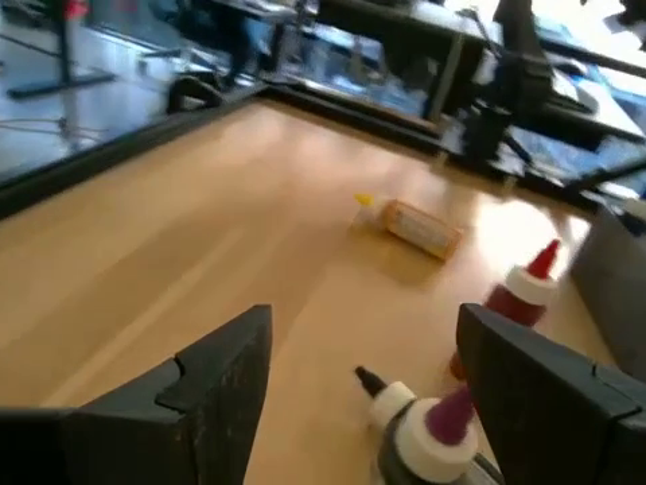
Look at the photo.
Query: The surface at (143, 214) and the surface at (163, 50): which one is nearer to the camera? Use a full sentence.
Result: Comparing how far the surface at (143, 214) and the surface at (163, 50) are from the camera, the nearer is the surface at (143, 214).
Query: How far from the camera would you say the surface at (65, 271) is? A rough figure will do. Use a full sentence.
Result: Along the camera's viewing axis, the surface at (65, 271) is 0.30 metres out.
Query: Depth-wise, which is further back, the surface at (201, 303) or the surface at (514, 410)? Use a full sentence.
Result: Between the surface at (514, 410) and the surface at (201, 303), the one that lies farther from the camera is the surface at (201, 303).
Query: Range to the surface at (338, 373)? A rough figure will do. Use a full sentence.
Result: Along the camera's viewing axis, the surface at (338, 373) is 0.29 metres out.
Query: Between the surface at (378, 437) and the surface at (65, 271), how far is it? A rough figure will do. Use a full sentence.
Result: In the real scene, the surface at (65, 271) and the surface at (378, 437) are separated by 0.24 metres, point to point.
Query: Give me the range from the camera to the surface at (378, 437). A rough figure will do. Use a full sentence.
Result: The camera is separated from the surface at (378, 437) by 0.26 metres.
